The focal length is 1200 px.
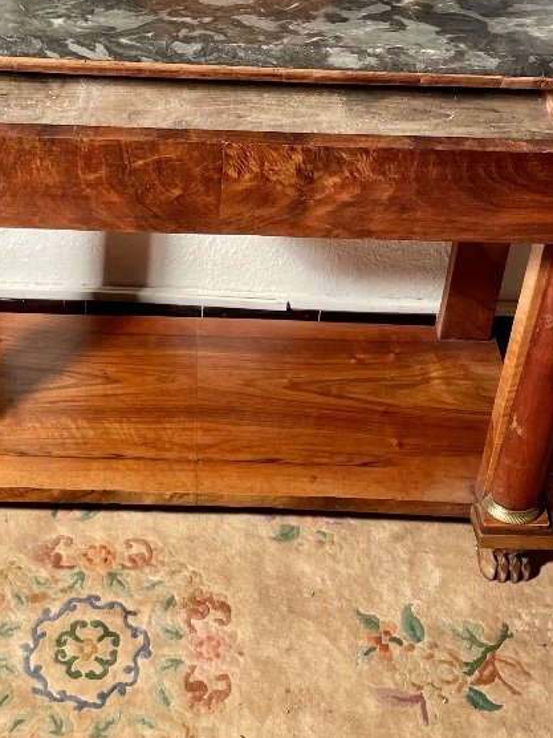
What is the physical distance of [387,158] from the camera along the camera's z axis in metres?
1.29

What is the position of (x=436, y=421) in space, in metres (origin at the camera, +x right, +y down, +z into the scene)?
(0.25, 0.08, 1.96)

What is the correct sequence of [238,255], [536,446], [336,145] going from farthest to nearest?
[238,255]
[536,446]
[336,145]

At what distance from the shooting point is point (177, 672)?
1677mm

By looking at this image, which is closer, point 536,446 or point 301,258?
point 536,446

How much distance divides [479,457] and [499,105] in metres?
0.65

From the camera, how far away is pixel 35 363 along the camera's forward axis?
78.2 inches

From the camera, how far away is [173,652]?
5.59ft

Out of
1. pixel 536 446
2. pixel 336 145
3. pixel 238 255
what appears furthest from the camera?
pixel 238 255

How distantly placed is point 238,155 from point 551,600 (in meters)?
0.90

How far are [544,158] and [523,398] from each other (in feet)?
1.45

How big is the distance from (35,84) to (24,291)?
802 mm

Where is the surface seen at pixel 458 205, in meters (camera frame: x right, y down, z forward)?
(0.20, -0.18, 1.33)

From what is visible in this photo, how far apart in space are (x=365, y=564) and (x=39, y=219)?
807 mm

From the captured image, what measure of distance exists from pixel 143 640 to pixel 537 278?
2.40 ft

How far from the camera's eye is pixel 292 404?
1.96 metres

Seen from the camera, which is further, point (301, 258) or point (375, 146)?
point (301, 258)

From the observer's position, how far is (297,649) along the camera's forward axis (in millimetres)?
1725

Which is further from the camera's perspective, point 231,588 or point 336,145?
point 231,588

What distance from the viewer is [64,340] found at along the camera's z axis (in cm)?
204

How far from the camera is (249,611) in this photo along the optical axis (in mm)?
1765

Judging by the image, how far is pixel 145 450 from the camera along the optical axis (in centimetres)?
186

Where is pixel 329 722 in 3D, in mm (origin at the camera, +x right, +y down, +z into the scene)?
(66, 454, 1644)
